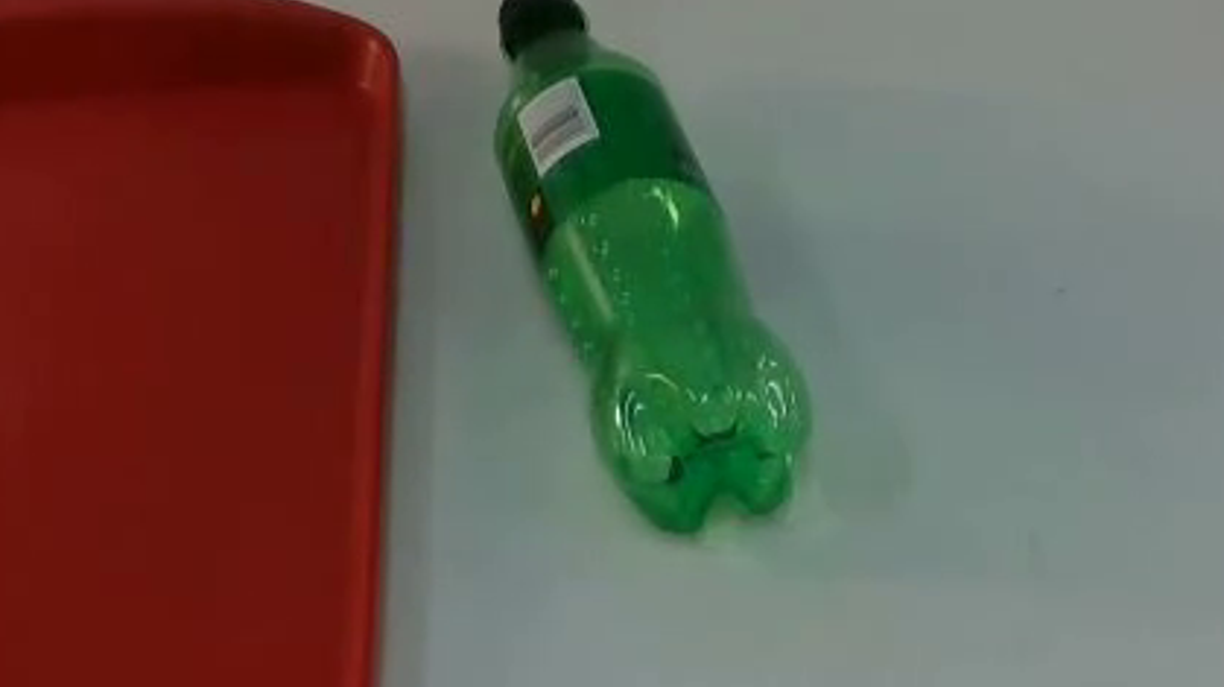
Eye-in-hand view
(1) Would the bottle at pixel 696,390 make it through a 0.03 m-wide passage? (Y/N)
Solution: N
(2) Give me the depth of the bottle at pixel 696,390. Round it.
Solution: 49 cm
